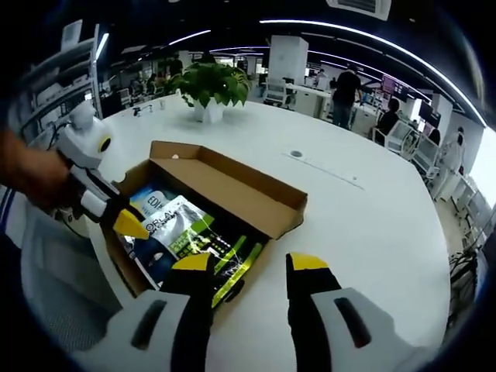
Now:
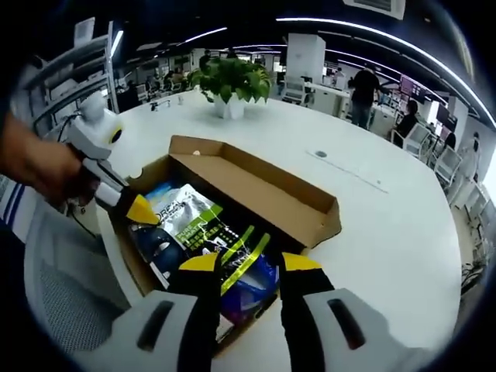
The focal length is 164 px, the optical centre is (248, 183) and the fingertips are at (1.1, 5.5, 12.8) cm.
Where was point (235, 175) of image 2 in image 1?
[210, 176]
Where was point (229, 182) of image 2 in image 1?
[205, 183]
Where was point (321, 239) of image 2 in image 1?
[285, 230]
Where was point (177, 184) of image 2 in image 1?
[157, 187]
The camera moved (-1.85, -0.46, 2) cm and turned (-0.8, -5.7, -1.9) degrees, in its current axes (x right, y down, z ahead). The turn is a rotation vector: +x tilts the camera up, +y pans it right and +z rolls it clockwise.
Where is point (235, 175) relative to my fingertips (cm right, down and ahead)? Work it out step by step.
Match in image 1: (210, 176)
Lens distortion: small
Corrected for the turn = (210, 176) rotated by (0.8, 5.7, 1.9) degrees = (227, 173)
Disparity in x = 227 − 235 = -8 px, too small to triangulate
Depth by eye ≈ 31.7 cm
Right of the camera = (x − centre x) × depth ÷ focal length = (235 − 248) × 31.7 ÷ 164 = -2.5 cm
Down from the camera = (y − centre y) × depth ÷ focal length = (175 − 183) × 31.7 ÷ 164 = -1.5 cm
Offset = (right, down, depth) − fingertips = (-2.5, -1.5, 31.7) − (1.1, 5.5, 12.8) = (-3.6, -7.0, 18.9) cm
Would closing now pinch that exact spot? no
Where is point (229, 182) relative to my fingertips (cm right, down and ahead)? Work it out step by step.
Match in image 1: (205, 183)
Lens distortion: small
Corrected for the turn = (205, 183) rotated by (0.8, 5.7, 1.9) degrees = (222, 180)
Disparity in x = 222 − 229 = -7 px, too small to triangulate
Depth by eye ≈ 26.4 cm
Right of the camera = (x − centre x) × depth ÷ focal length = (229 − 248) × 26.4 ÷ 164 = -3.1 cm
Down from the camera = (y − centre y) × depth ÷ focal length = (182 − 183) × 26.4 ÷ 164 = -0.2 cm
Offset = (right, down, depth) − fingertips = (-3.1, -0.2, 26.4) − (1.1, 5.5, 12.8) = (-4.2, -5.7, 13.6) cm
Would closing now pinch that exact spot? no
